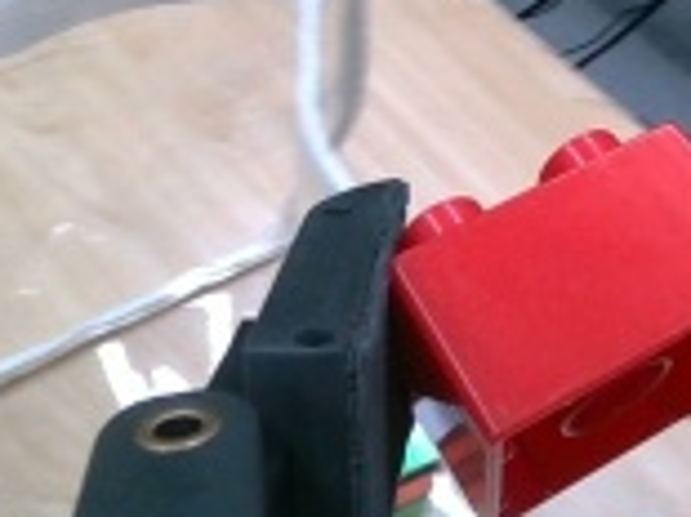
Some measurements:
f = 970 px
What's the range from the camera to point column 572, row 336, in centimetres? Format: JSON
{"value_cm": 8.3}
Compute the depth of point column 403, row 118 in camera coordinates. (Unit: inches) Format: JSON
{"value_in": 18.7}
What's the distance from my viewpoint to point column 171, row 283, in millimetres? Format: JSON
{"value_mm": 403}
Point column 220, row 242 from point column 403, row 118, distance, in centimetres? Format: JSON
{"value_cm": 11.5}
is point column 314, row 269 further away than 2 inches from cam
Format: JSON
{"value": true}
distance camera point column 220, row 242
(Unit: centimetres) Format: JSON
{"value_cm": 41.9}
